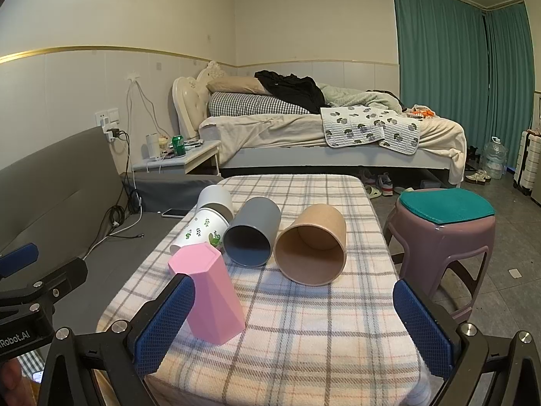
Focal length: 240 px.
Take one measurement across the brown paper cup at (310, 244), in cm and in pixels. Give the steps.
Physical size ~ 8.6 cm
Opposite edges: (274, 244), (346, 244)
Size in the image = 346 - 274 = 72 px
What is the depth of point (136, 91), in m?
1.05
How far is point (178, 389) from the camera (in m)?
0.16
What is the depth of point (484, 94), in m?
2.34
